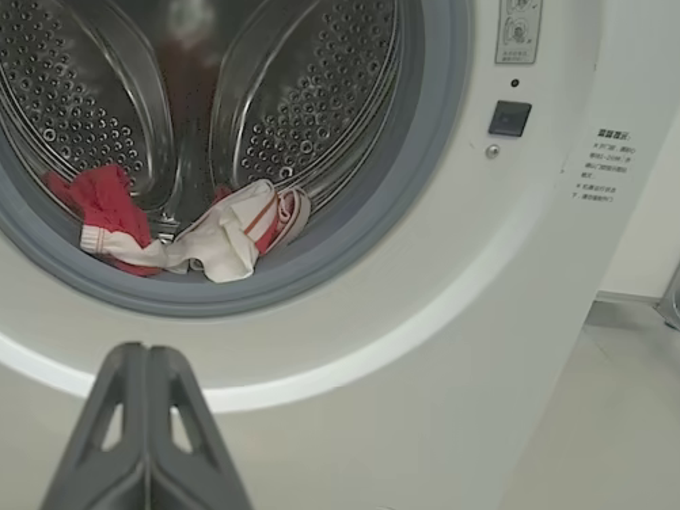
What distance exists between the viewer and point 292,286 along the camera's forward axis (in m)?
0.470

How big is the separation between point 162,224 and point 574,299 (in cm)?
28.2

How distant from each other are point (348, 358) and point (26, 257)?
24.1 cm

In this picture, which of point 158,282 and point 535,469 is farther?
point 535,469

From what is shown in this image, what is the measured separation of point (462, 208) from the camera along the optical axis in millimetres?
459

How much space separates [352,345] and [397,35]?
0.676 feet

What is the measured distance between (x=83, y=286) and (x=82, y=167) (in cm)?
8.8

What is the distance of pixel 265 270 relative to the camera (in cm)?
46.4

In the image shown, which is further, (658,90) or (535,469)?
(535,469)

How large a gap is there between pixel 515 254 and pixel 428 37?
0.487 feet

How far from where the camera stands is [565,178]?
44.7 cm

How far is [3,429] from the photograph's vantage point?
462 mm

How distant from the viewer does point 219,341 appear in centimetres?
48.1

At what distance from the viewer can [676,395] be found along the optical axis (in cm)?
110.6

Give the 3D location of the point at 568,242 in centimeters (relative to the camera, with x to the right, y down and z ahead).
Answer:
(13.7, -0.7, 46.7)

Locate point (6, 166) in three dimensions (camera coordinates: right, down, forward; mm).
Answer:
(-217, -61, 406)

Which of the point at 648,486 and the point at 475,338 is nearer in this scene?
the point at 475,338

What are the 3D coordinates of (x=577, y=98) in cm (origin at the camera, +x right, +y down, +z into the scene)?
(13.1, -8.9, 43.3)

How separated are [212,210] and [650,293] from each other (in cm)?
98.9

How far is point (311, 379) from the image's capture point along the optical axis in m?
0.495

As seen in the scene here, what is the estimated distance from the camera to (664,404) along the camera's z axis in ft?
3.529
